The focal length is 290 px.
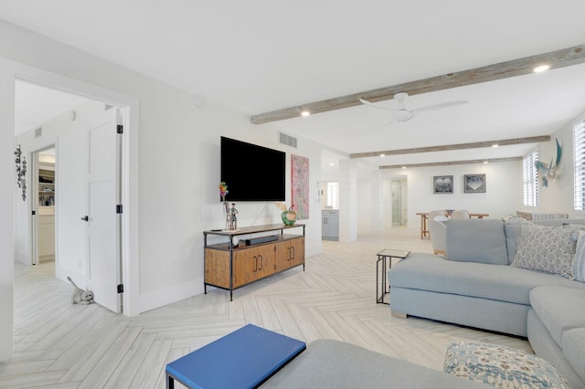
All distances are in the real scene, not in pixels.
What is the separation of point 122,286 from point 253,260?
4.61 ft

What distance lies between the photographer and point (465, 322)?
252 centimetres

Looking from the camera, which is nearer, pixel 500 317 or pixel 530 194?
pixel 500 317

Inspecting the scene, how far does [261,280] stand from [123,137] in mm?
2496

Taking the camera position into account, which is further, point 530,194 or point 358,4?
point 530,194

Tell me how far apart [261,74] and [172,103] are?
1.10 metres

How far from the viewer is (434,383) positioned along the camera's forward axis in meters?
1.00

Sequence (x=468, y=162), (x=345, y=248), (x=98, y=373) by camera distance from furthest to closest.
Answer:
(x=468, y=162) → (x=345, y=248) → (x=98, y=373)

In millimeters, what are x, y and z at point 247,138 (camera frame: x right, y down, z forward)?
(-682, -847, 4371)

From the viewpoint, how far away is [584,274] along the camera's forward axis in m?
2.30

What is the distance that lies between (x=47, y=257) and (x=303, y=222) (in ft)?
15.2

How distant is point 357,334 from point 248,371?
1636 mm

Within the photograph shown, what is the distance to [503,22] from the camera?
2.12 m

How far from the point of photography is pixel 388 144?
6.62 meters

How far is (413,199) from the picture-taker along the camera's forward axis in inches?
430

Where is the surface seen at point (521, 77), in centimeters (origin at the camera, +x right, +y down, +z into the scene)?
(240, -123, 304)

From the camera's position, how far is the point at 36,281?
3.95 m

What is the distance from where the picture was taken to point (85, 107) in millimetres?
3605

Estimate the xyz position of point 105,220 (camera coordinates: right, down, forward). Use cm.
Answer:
(-197, 27, 305)

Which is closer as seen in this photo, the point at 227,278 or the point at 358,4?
the point at 358,4

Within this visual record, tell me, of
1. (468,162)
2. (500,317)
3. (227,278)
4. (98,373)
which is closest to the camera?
(98,373)

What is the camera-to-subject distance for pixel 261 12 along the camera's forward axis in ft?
6.59

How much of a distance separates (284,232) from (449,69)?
3570 millimetres
